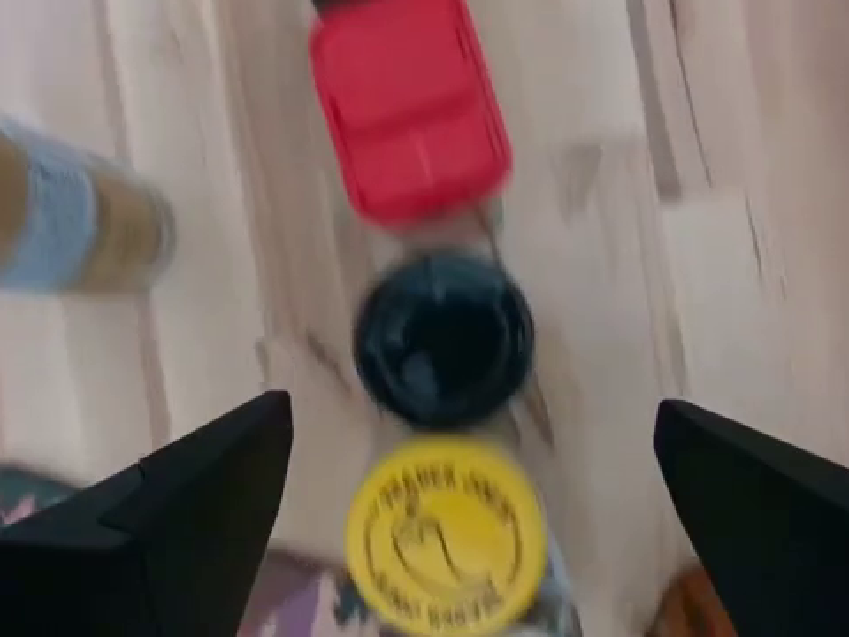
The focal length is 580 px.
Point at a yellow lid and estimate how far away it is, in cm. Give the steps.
Location: (446, 528)
Edge pixels: (347, 537), (545, 537)
Apparent span = 545 − 347 = 198 px
Actual span ≈ 4.7 cm
Depth = focal length × actual span ÷ apparent span = 580 × 4.7 ÷ 198 = 13.8 cm
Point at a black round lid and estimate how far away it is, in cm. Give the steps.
Location: (446, 328)
Edge pixels: (372, 392), (517, 288)
Apparent span = √((517 − 372)² + (392 − 288)²) = 178 px
Actual span ≈ 4.3 cm
Depth = focal length × actual span ÷ apparent span = 580 × 4.3 ÷ 178 = 14.0 cm
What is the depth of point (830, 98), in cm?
22.5
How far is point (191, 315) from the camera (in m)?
0.254
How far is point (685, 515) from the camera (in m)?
0.097
